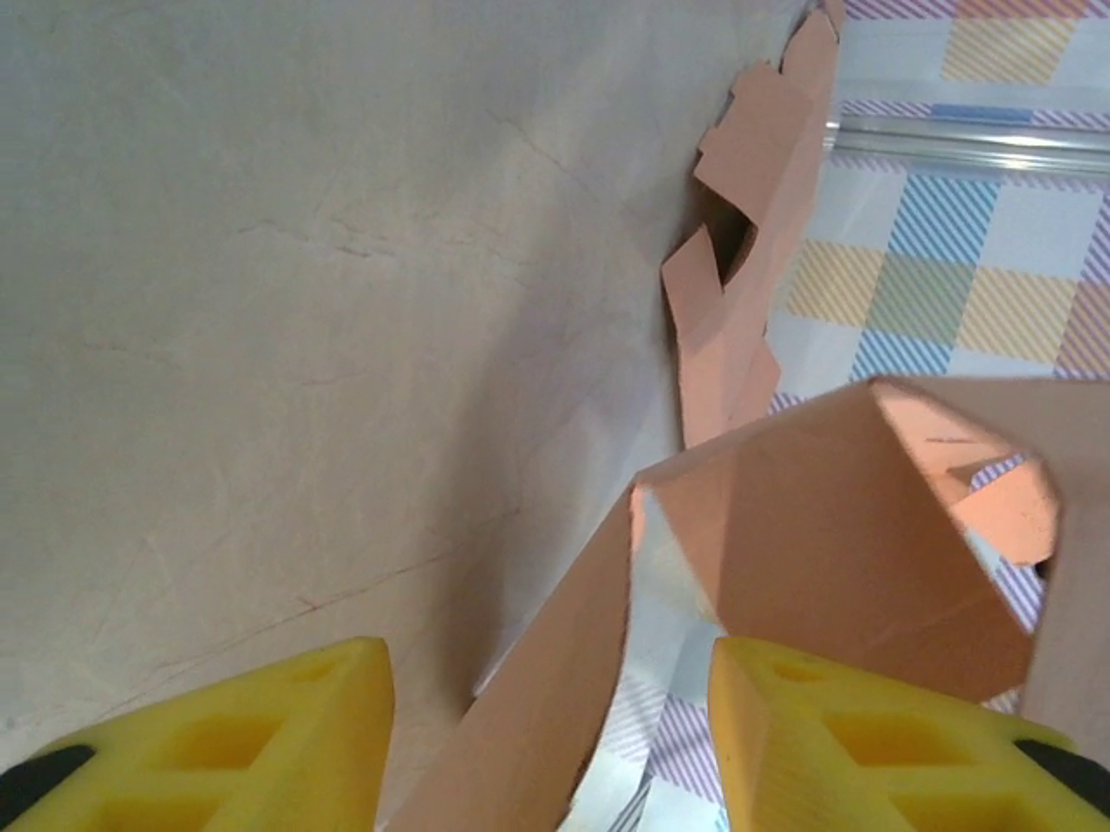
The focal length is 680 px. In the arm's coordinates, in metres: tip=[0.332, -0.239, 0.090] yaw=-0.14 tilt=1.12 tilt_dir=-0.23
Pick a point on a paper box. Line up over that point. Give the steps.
Paper box: pixel (819, 538)
Where the gripper would land: (192, 531)
Error right in the image ≈ 0.040 m
Error up in the image ≈ 0.005 m
Image right, in the arm's axes = (cos(yaw), sin(yaw)) = (cos(-0.14), sin(-0.14)) = (0.990, -0.140)
Image up, in the arm's axes = (-sin(yaw), cos(yaw)) = (0.140, 0.990)
Move = error right × image right + error up × image up = 0.040 × (0.990, -0.140) + 0.005 × (0.140, 0.990) = (0.040, -0.001) m
Target = tip + move = (0.332, -0.239) + (0.040, -0.001) = (0.372, -0.240) m
Length of the move = √(0.040² + (-0.001)²) = 0.040 m
Lined up already (within 0.02 m)? 0.040 ≥ 0.02, so no
